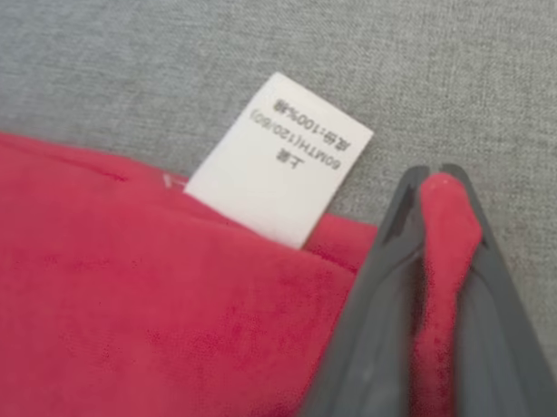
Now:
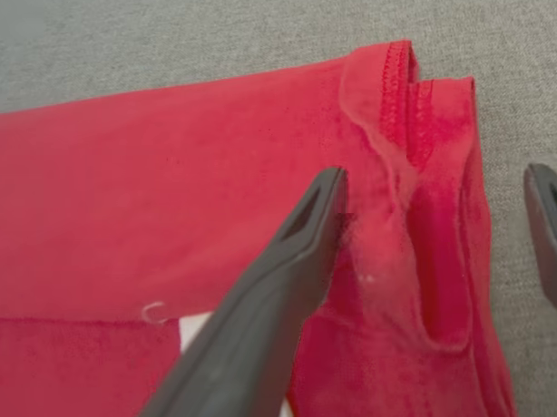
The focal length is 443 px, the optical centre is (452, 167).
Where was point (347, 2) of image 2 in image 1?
hidden
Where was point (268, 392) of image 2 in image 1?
on the gripper
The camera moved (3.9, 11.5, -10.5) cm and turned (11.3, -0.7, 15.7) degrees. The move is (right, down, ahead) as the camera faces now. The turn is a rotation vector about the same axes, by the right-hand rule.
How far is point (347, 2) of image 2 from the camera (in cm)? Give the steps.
Same point in image 1: hidden, so can't triangulate
Depth ~ 19.5 cm
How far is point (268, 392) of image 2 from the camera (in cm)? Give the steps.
Same point in image 1: it moves with the camera, so can't triangulate
Depth ~ 6.7 cm
